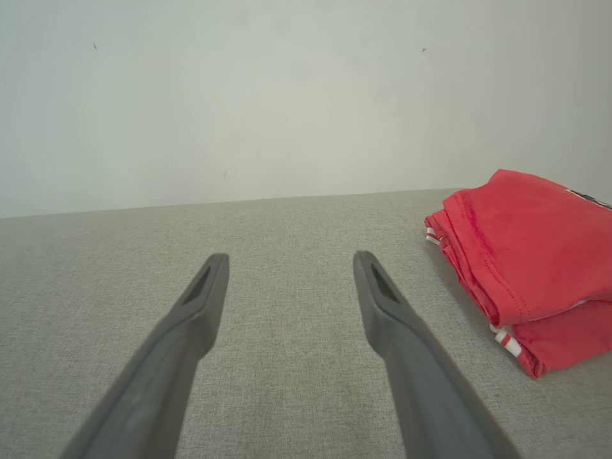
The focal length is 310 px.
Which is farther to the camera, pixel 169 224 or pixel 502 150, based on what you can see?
pixel 502 150

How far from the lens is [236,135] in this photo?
1.988 ft

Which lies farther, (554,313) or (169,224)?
(169,224)

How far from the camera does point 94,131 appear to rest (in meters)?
0.590

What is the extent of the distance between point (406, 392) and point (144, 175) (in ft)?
2.217

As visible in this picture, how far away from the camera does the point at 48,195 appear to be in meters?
0.636

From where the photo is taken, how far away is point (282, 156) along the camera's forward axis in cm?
62.6

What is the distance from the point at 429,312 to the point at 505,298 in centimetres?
5.8

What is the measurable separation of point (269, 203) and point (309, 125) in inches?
8.51

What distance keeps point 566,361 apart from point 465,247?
0.329 feet

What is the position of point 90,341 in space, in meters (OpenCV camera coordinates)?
(-0.167, 0.086, 0.230)

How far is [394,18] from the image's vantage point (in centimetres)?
53.7

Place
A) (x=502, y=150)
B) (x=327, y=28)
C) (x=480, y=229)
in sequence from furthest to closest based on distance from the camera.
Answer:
(x=502, y=150) > (x=327, y=28) > (x=480, y=229)

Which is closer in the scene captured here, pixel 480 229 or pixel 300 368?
pixel 300 368

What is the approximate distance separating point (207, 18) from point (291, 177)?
11.68 inches

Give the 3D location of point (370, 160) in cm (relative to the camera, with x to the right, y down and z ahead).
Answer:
(12.7, -13.6, 63.5)

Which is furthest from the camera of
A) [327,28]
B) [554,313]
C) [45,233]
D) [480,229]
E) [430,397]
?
[327,28]

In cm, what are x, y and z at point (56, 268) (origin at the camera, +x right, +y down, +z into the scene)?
(-26.3, 4.0, 31.7)

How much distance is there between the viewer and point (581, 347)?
0.654ft

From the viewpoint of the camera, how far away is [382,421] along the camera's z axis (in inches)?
6.90

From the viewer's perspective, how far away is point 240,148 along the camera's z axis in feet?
2.019

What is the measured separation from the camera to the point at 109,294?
0.275m

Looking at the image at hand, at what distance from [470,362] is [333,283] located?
120mm
